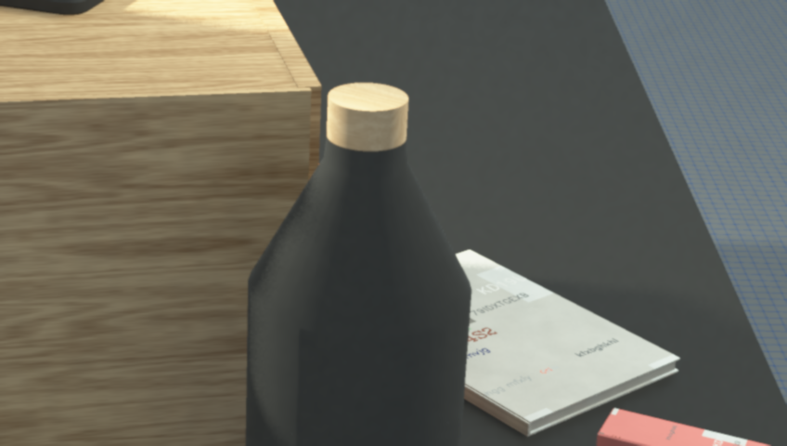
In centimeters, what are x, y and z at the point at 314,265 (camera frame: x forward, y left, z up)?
(66.5, 3.0, -1.6)

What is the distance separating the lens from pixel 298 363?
2.200 feet

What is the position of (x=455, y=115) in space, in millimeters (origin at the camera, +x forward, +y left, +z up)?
(1535, -53, 92)

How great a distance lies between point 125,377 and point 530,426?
1.082ft

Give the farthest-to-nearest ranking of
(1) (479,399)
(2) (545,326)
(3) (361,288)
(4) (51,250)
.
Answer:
(2) (545,326)
(1) (479,399)
(4) (51,250)
(3) (361,288)

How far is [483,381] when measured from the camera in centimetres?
109.0

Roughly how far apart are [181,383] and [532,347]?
38.1cm

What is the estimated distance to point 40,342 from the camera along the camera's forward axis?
30.54 inches

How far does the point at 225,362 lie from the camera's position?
2.628 ft

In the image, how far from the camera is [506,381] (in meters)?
1.09

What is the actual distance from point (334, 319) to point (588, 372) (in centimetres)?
47.3

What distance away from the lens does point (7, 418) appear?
0.79 m

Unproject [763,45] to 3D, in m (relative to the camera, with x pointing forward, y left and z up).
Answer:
(3.948, -0.819, 0.394)

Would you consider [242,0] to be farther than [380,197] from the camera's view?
Yes

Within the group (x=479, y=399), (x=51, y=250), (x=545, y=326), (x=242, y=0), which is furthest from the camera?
(x=545, y=326)

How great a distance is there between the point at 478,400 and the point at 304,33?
28.16 inches

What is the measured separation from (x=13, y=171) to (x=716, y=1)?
3.65 m

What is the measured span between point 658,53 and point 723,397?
2.82 metres

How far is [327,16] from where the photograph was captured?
1773 mm

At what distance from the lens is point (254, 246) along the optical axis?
0.78 meters

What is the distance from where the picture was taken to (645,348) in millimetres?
1139

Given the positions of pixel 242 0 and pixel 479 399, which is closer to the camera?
pixel 242 0

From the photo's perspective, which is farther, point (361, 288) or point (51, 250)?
point (51, 250)
